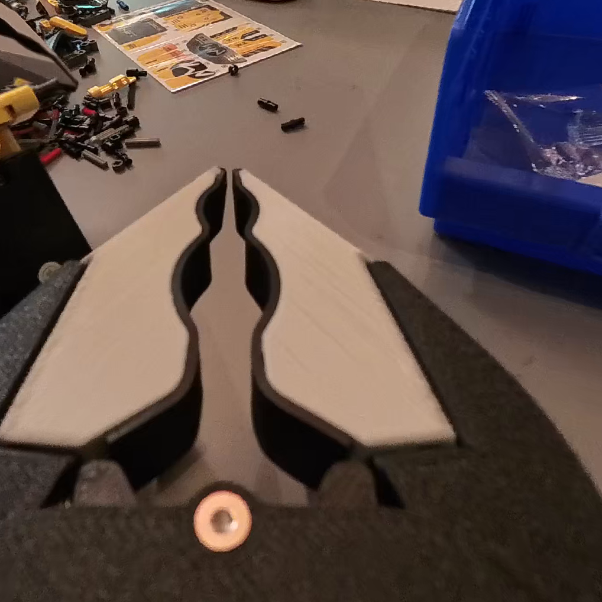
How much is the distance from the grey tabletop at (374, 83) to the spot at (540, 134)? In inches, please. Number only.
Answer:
5
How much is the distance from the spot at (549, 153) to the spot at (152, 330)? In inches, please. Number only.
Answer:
11
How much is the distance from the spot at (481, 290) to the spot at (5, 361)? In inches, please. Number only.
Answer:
8
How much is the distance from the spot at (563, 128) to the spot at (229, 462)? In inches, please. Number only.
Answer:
11
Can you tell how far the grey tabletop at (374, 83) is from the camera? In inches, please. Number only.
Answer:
14
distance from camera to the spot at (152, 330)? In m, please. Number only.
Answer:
0.08
